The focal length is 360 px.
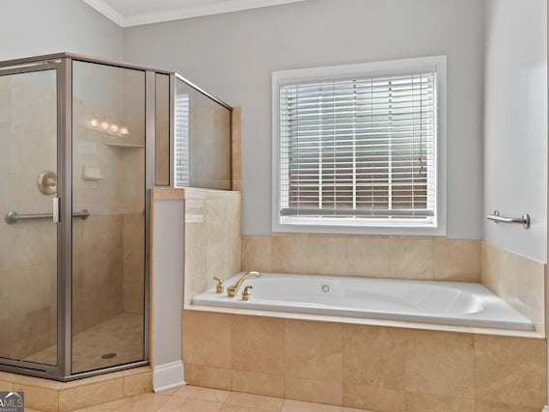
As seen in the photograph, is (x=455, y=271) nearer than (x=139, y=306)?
No

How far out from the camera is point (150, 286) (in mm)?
2068

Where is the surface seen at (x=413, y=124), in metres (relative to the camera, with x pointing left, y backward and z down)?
(-1.02, -2.68, -0.59)

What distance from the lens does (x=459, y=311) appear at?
2.27 meters

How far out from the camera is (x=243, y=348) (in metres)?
2.02

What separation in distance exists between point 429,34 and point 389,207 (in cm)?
128

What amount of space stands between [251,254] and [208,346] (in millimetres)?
1001

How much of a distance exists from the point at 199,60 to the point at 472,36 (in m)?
2.10

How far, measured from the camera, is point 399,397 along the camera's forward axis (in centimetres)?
181

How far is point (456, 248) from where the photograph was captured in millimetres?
2594

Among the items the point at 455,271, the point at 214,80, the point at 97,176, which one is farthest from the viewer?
the point at 214,80

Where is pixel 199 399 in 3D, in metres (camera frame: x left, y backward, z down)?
(0.41, -1.96, 1.04)

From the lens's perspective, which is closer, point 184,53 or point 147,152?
point 147,152

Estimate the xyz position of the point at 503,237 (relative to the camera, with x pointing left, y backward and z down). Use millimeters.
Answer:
(-1347, -2159, 188)

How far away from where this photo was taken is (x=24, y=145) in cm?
201

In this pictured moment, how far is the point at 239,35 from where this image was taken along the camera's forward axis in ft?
9.85

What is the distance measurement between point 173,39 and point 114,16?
0.52 m

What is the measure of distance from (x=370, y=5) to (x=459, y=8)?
2.03ft

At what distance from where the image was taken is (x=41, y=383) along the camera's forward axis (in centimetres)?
187

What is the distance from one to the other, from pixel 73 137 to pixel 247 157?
135cm

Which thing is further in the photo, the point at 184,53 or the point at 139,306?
the point at 184,53

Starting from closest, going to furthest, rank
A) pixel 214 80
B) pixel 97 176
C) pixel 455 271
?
pixel 97 176, pixel 455 271, pixel 214 80

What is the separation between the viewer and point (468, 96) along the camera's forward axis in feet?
8.40
